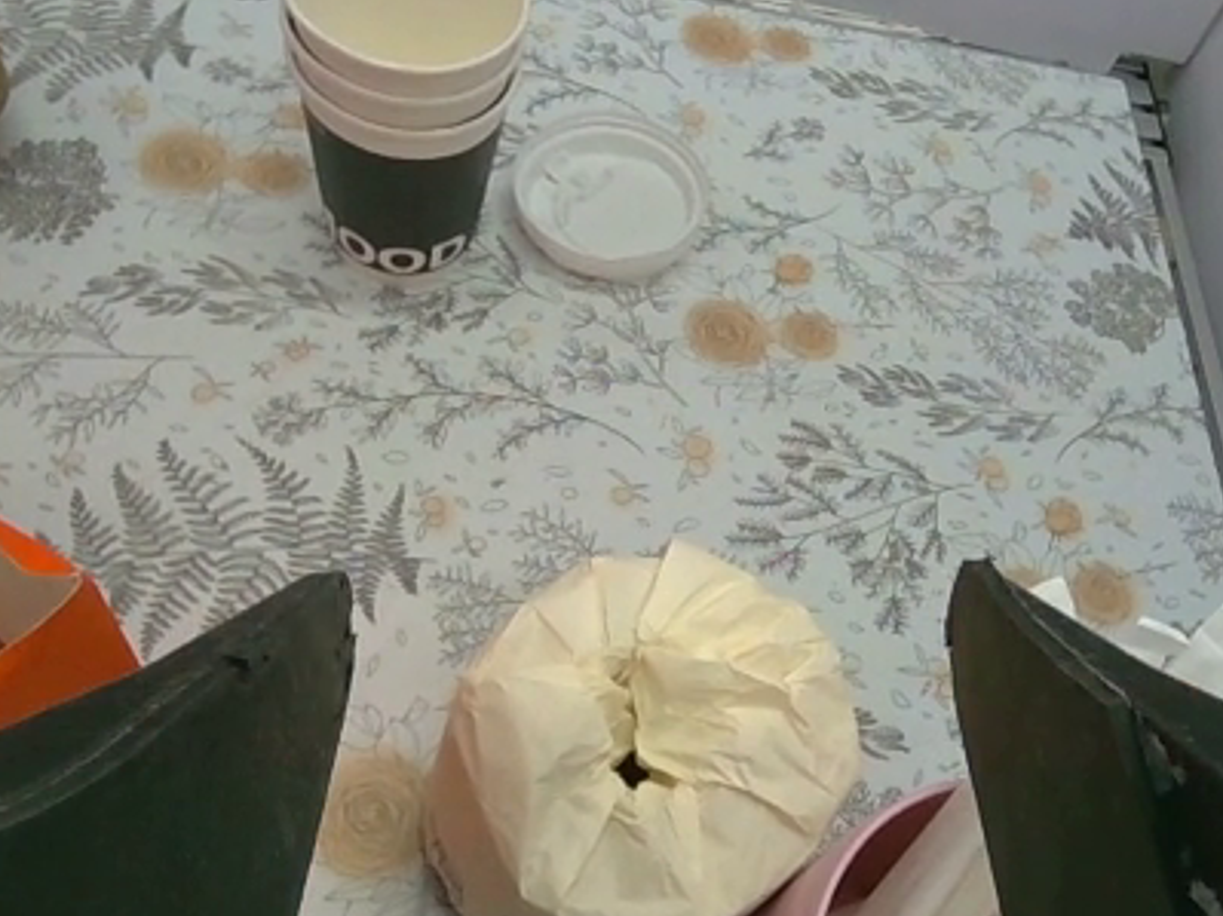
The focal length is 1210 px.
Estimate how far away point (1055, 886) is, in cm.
11.1
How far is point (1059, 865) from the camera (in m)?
0.110
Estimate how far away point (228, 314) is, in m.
0.515
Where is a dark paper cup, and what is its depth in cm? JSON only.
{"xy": [403, 191], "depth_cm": 47.7}
